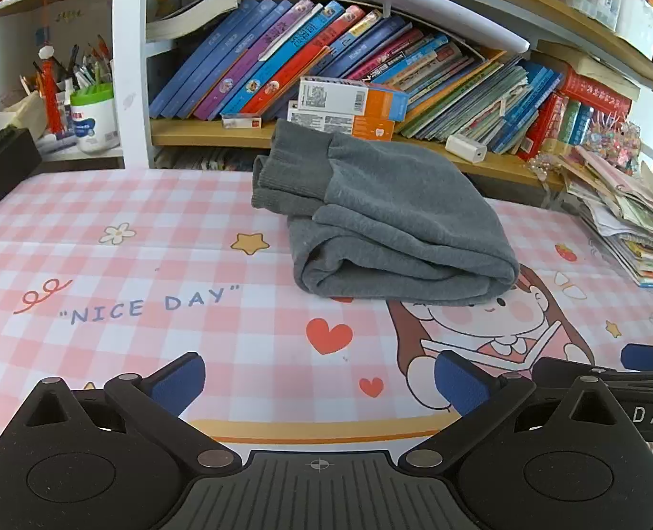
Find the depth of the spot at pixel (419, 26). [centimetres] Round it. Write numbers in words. forty-two centimetres
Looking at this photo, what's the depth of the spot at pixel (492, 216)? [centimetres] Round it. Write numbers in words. thirty-one centimetres
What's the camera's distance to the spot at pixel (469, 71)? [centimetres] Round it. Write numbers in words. forty-four centimetres
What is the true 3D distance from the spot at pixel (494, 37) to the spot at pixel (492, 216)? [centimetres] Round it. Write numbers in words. twenty-five centimetres
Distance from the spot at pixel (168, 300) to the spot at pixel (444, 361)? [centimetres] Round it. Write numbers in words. twenty-two centimetres
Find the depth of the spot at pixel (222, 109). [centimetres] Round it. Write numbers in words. forty-eight centimetres
